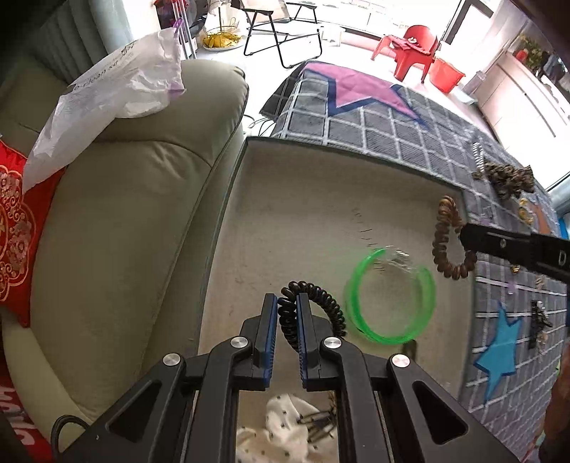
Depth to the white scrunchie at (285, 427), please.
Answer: Roughly 0.103 m from the viewpoint.
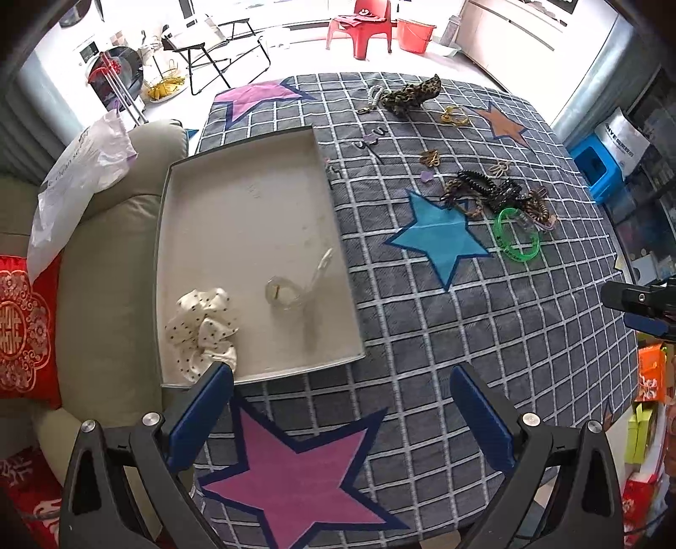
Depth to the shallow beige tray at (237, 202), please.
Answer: Roughly 0.296 m from the viewpoint.
